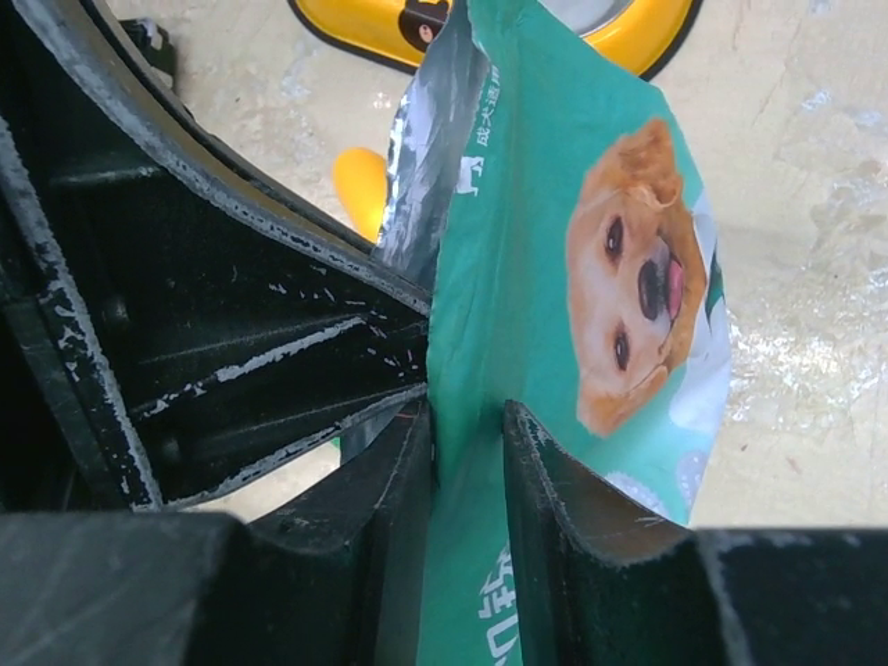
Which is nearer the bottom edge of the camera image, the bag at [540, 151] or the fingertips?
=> The fingertips are closer to the bottom edge than the bag at [540, 151].
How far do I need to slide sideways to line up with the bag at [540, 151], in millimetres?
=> Estimate: 19 mm right.
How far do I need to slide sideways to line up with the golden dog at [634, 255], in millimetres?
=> Estimate: 54 mm right.
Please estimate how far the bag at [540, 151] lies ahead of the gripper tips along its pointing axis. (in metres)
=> About 0.057 m, forward only.
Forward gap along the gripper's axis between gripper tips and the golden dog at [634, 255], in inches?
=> That'd be 2.7 in.
